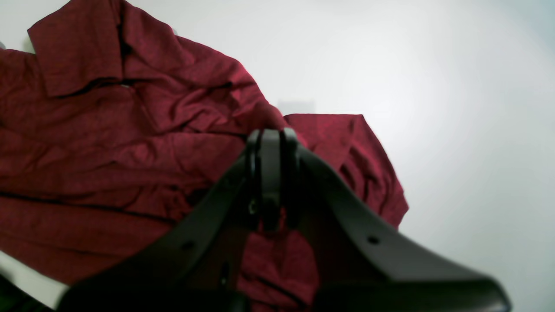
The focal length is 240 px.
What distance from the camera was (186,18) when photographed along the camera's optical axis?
231 millimetres

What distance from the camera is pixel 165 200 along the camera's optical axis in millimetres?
188

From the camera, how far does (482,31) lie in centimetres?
30.0

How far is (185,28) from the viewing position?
0.757 feet

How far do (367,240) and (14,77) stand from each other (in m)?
0.303

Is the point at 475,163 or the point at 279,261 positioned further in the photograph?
the point at 475,163

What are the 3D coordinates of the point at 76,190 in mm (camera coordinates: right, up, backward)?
(-165, -28, -192)

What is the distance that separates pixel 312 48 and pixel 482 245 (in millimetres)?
327

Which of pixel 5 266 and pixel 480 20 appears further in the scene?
pixel 480 20

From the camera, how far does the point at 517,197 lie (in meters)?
0.312

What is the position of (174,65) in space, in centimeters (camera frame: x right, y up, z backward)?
(-8.5, 7.5, -19.4)

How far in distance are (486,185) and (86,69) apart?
45.3 cm

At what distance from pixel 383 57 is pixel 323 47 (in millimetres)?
73

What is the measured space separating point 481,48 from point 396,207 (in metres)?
0.240

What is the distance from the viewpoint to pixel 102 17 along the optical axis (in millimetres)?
198

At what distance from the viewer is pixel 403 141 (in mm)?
280

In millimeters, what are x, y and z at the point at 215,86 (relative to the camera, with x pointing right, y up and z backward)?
(-53, 58, -197)

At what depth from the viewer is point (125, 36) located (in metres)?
0.194

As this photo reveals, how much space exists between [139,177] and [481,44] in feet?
1.371

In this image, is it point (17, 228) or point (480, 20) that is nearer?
point (17, 228)

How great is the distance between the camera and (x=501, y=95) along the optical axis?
0.307 metres
